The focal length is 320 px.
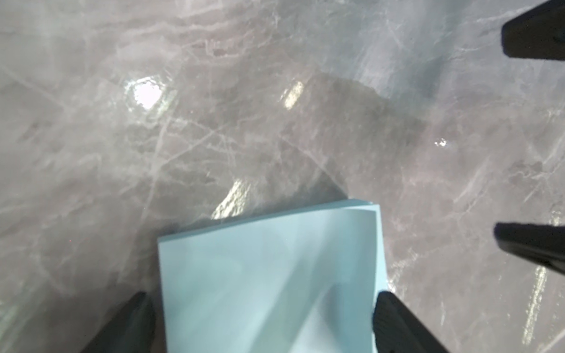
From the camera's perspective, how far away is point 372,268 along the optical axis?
0.378ft

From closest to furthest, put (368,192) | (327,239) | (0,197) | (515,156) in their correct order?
(0,197) → (327,239) → (368,192) → (515,156)

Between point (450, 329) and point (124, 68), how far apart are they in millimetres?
175

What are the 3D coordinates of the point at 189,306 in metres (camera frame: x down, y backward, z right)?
(0.035, -0.097, -0.028)

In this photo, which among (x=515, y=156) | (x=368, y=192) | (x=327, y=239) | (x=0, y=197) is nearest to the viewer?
(x=0, y=197)

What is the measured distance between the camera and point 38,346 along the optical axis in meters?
0.091

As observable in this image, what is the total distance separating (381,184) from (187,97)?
0.089 m

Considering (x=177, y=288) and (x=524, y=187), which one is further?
(x=524, y=187)

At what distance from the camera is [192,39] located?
10.4 centimetres

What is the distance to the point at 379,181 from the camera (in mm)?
142

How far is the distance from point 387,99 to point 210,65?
0.081m

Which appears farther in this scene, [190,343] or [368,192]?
[368,192]

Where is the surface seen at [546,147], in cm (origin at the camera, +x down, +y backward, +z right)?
(-1.8, -19.6, 15.6)

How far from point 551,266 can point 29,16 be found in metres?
0.164

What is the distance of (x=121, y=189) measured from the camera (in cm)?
9.7

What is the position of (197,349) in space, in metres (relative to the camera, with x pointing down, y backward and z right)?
(0.046, -0.099, -0.025)

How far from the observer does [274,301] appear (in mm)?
108

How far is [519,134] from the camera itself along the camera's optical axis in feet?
0.606

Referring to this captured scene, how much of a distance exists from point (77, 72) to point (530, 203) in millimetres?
229

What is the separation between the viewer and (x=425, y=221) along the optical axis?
0.507 ft

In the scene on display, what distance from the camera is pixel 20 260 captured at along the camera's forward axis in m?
0.088

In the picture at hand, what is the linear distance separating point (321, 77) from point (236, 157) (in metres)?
0.048

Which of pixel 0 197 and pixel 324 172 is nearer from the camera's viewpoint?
pixel 0 197
